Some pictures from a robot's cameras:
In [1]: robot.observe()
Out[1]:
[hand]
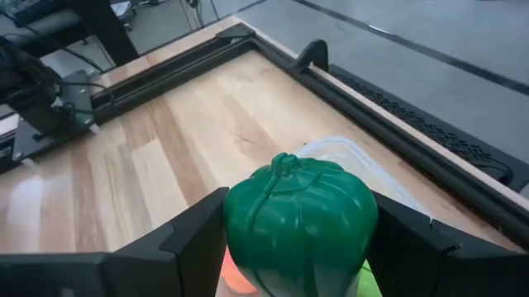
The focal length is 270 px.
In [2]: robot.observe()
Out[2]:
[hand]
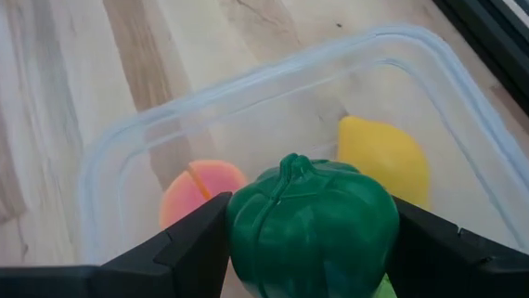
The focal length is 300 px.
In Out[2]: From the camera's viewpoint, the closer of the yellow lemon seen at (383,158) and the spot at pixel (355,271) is the spot at pixel (355,271).
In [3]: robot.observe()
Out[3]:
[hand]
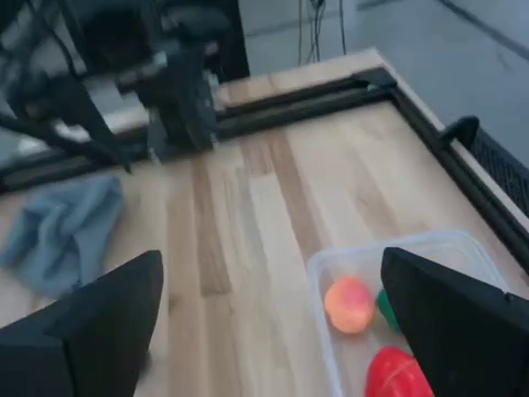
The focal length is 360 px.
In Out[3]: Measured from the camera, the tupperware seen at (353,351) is 37.0 centimetres away.
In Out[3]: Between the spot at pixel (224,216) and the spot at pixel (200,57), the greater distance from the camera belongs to the spot at pixel (224,216).
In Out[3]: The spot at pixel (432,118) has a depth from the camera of 56.9 centimetres.
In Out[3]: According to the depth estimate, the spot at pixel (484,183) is 46.9 centimetres from the camera.
